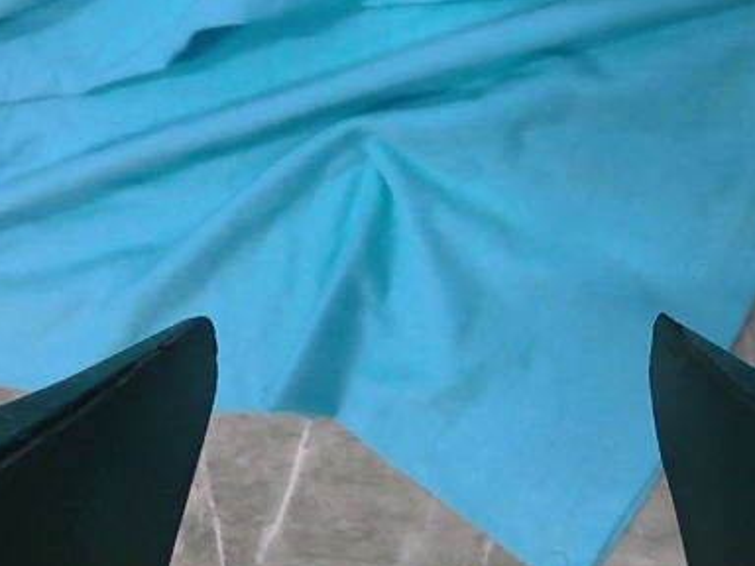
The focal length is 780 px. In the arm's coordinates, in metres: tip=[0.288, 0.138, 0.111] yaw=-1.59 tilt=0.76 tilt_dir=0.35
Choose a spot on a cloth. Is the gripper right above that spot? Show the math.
Cloth: at (425, 81)
Spot straight below the gripper: (547, 251)
Error right in the image ≈ -0.035 m
Error up in the image ≈ 0.052 m
Image right, in the arm's axes = (cos(yaw), sin(yaw)) = (cos(-1.59), sin(-1.59)) = (-0.019, -1.000)
Image up, in the arm's axes = (-sin(yaw), cos(yaw)) = (1.000, -0.019)
Move = error right · image right + error up · image up = -0.035 · (-0.019, -1.000) + 0.052 · (1.000, -0.019) = (0.053, 0.034) m
Target = tip + move = (0.288, 0.138) + (0.053, 0.034) = (0.341, 0.172) m
Length of the move = √(0.053² + 0.034²) = 0.063 m
Lined up (within 0.02 m)? 0.063 ≥ 0.02, so no
